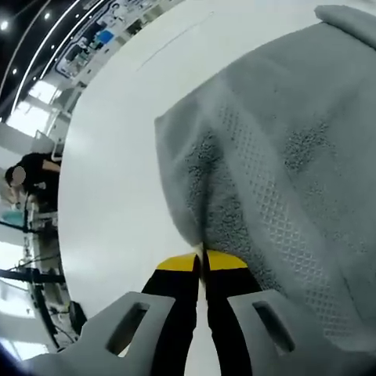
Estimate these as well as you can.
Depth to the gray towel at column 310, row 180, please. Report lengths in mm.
91 mm
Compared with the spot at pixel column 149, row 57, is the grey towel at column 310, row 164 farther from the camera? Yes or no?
no
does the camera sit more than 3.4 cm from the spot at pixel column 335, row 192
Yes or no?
yes
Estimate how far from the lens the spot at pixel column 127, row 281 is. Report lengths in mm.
177 mm
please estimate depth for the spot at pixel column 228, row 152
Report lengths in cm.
13.0 cm
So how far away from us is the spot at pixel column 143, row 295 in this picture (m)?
0.061 m
